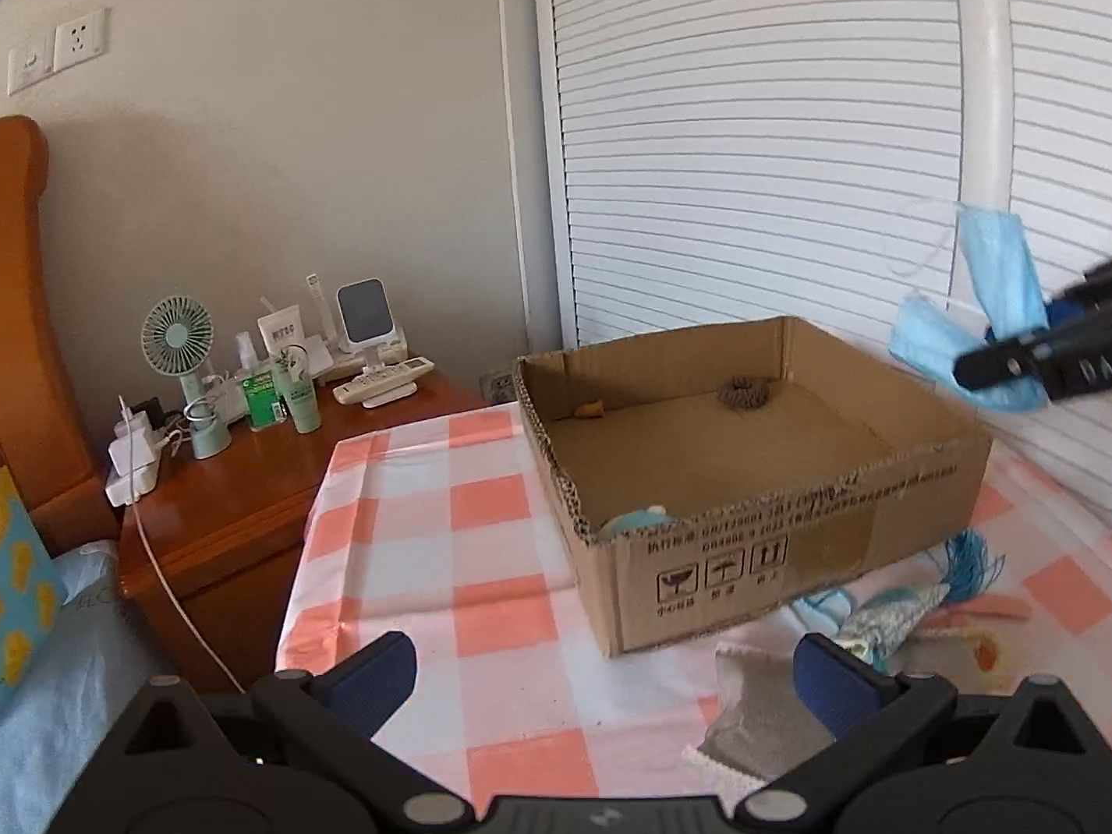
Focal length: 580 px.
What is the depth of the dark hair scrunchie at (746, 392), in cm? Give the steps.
Actual size ≈ 4.4 cm
Edge pixels: (719, 391), (770, 395)
Size in the image = √((770 − 719)² + (395 − 391)²) = 51 px
Depth = focal length × actual size ÷ size in the image = 580 × 4.4 ÷ 51 = 50.0 cm
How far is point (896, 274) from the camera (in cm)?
54.1
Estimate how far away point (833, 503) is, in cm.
27.2
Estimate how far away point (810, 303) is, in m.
0.654
